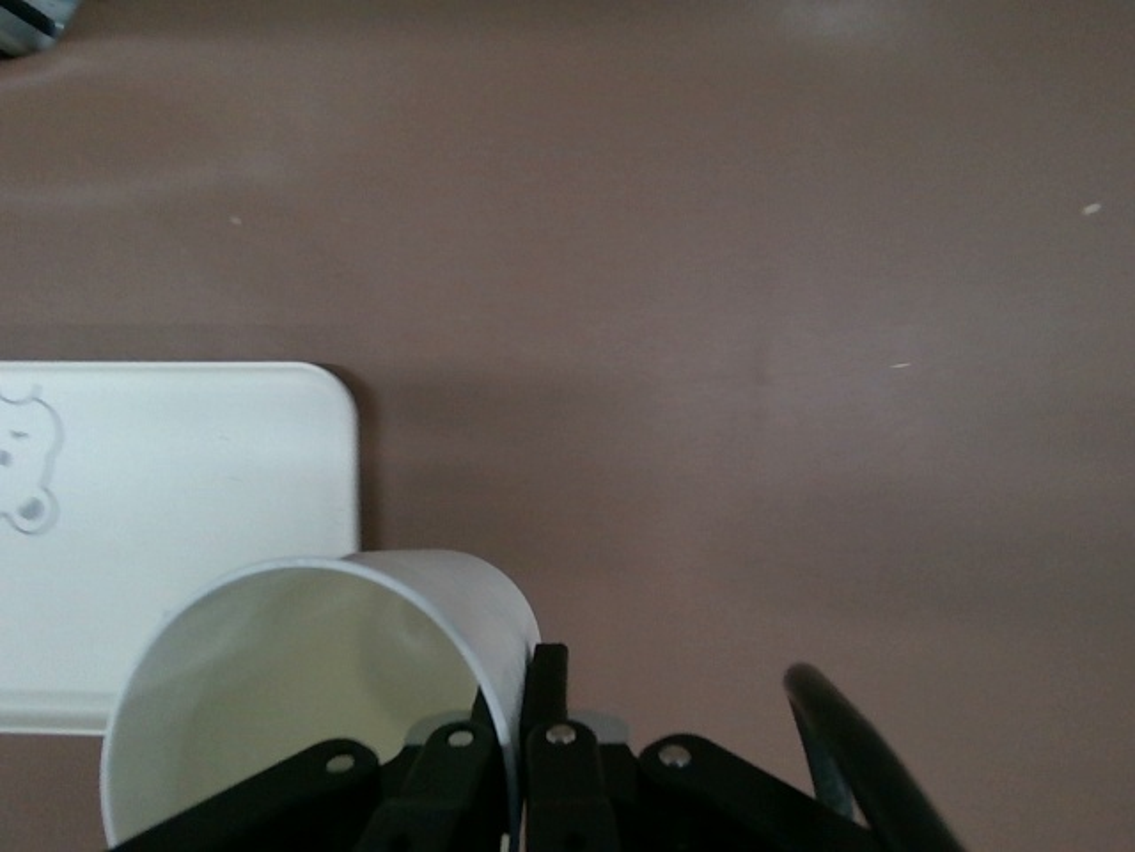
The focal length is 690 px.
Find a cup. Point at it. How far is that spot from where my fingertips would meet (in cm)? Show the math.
Where the fingertips would meet: at (526, 679), depth ~ 16.4 cm
Cup: at (293, 655), depth ~ 16.7 cm
Forward = object depth - fingertip depth = 16.7 - 16.4 = 0.3 cm
Right of the fingertips ~ -5.7 cm
Down from the fingertips ~ -0.4 cm
Distance = sqrt(forward**2 + right**2 + down**2) = sqrt(0.3**2 + (-5.7)**2 + (-0.4)**2) = 5.7 cm
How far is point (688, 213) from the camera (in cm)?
37.7
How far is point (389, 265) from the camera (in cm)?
38.8
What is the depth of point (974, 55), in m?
0.363
